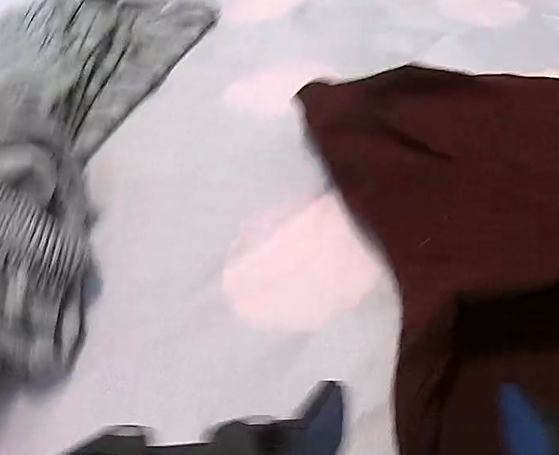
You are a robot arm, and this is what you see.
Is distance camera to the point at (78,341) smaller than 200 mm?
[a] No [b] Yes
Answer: a
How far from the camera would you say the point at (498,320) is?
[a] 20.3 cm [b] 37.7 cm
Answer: a
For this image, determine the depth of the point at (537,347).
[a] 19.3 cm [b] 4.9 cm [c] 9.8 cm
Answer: a
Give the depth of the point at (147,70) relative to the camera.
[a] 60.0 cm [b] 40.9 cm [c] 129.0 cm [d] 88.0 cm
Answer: b
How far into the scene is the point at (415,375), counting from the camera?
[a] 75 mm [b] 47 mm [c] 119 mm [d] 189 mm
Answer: d
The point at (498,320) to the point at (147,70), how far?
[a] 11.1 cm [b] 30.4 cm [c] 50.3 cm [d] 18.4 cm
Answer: b
